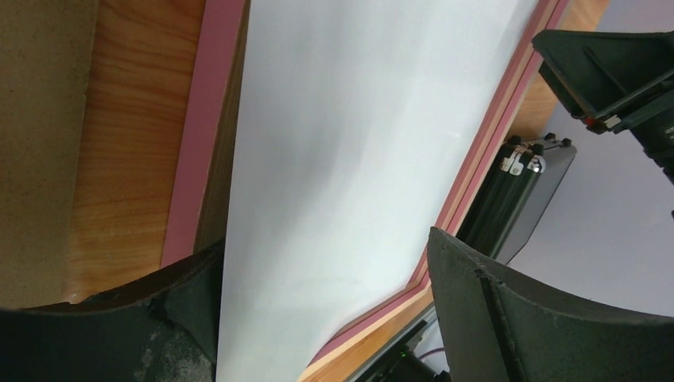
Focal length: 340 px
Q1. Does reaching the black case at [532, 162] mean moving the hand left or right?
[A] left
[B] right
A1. B

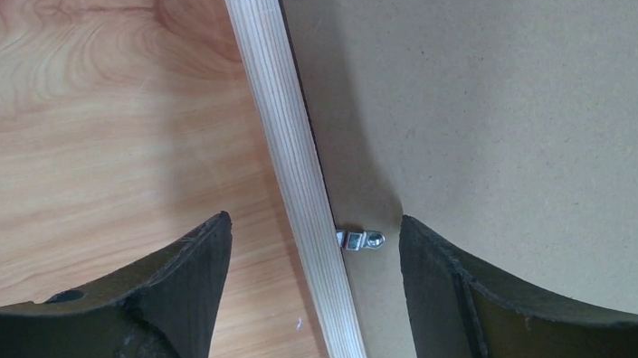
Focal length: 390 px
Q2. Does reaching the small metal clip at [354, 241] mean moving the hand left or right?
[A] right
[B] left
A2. A

